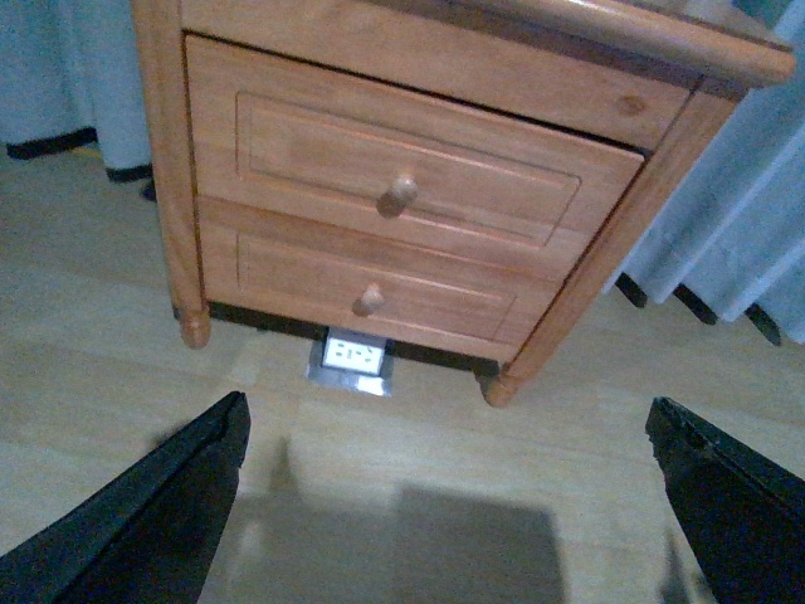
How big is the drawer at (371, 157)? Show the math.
Actual size ≈ 36.1 cm
Edge pixels: (191, 113), (606, 215)
Apparent size = √((606 − 191)² + (215 − 113)²) = 427 px
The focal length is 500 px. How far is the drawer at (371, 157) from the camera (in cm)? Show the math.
Distance = focal length × actual size ÷ apparent size = 500 × 36.1 ÷ 427 = 42.3 cm
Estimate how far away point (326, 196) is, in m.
0.45
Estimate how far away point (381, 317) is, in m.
0.58
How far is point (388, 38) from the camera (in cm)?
34.5
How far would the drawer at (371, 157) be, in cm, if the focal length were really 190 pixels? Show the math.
Distance = focal length × actual size ÷ apparent size = 190 × 36.1 ÷ 427 = 16.1 cm
